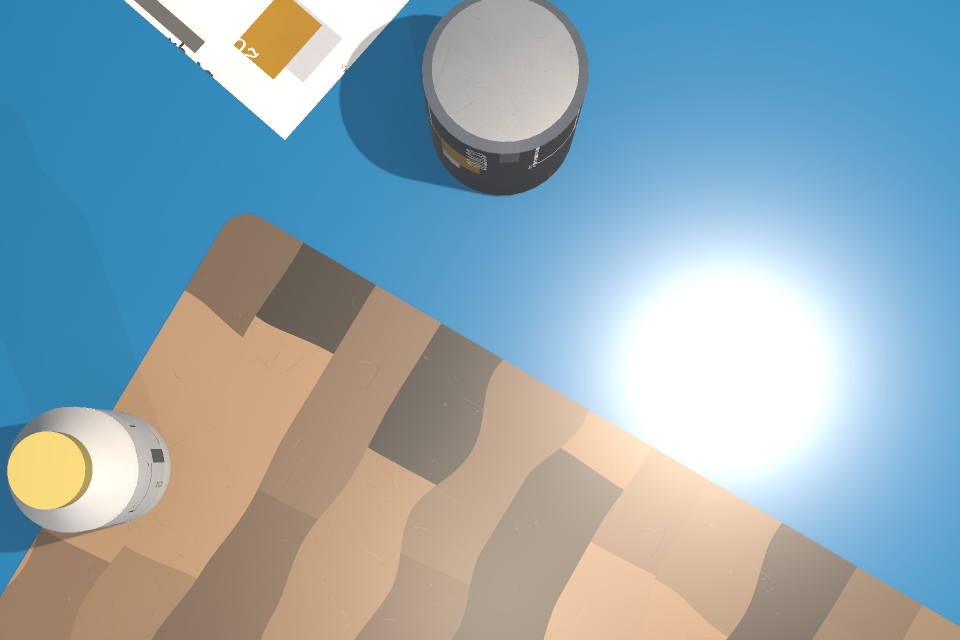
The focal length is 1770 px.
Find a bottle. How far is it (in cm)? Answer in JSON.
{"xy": [87, 468], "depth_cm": 68.4}
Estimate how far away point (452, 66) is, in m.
0.70
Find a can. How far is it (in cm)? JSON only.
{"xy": [504, 92], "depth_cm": 69.6}
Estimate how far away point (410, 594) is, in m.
0.80
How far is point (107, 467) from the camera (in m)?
0.70
